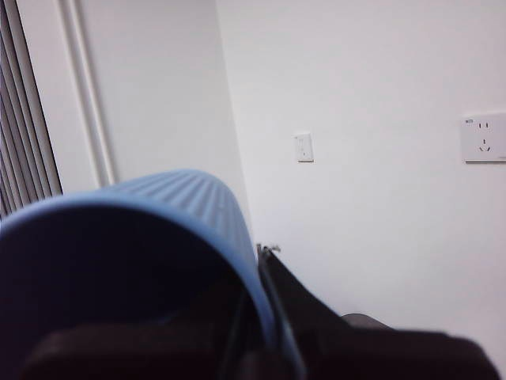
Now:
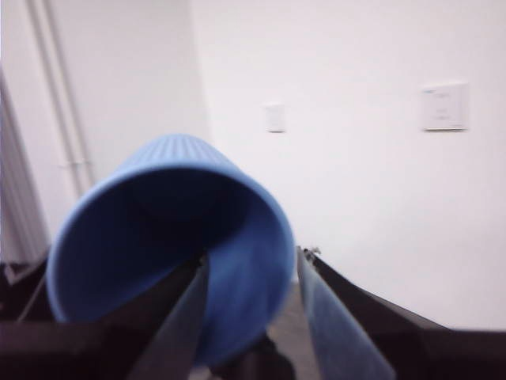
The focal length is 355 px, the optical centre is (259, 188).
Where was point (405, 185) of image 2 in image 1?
[444, 221]
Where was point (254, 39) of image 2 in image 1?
[284, 69]
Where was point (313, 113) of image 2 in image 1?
[343, 143]
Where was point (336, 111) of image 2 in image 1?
[367, 140]
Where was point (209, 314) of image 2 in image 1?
moved
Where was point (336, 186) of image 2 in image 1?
[367, 219]
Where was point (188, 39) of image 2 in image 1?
[220, 70]
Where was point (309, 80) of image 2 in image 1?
[339, 109]
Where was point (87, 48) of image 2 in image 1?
[123, 80]
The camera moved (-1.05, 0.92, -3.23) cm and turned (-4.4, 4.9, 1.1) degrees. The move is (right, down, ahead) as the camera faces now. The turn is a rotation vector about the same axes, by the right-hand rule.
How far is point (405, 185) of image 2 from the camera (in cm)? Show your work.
Same point in image 1: (444, 221)
Lens distortion: small
Corrected for the turn = (444, 221) rotated by (4.4, -4.9, -1.1) degrees = (407, 190)
Disparity in y = 190 - 185 = 5 px, too small to triangulate
Estimated depth: about 83.9 cm
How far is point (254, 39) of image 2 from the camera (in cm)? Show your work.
Same point in image 1: (284, 69)
Lens distortion: small
Corrected for the turn = (284, 69) rotated by (4.4, -4.9, -1.1) degrees = (251, 38)
Disparity in x = 251 - 254 = -3 px, too small to triangulate
Estimated depth: about 113.9 cm
